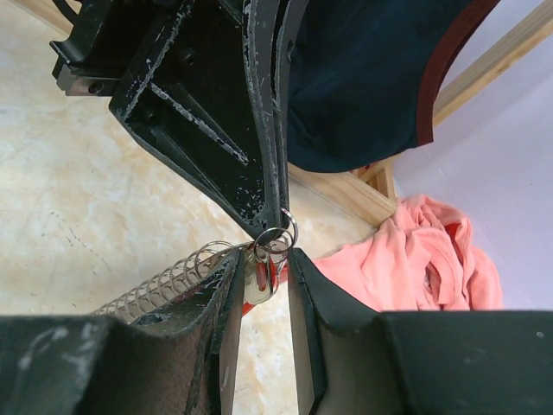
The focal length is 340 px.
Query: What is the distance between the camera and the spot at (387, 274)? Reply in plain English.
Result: 45.1 cm or so.
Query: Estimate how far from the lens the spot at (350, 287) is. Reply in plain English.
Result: It's 40.5 cm away.
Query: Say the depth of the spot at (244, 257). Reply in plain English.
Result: About 15.4 cm.
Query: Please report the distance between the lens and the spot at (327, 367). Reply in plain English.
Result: 6.0 cm or so.
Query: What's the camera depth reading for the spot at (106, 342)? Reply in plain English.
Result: Looks like 3.3 cm.
